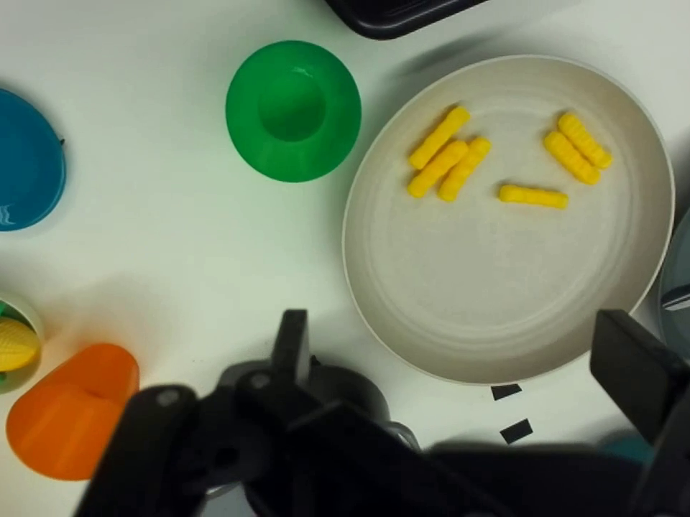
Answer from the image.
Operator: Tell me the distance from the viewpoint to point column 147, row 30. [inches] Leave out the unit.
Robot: 13.7
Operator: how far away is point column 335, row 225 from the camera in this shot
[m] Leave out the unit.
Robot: 0.405
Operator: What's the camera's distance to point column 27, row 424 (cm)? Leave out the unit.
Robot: 34.7
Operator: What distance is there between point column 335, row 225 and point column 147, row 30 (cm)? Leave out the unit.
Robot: 18.4
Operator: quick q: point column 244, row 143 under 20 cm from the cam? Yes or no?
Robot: no
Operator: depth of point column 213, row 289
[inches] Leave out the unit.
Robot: 16.2
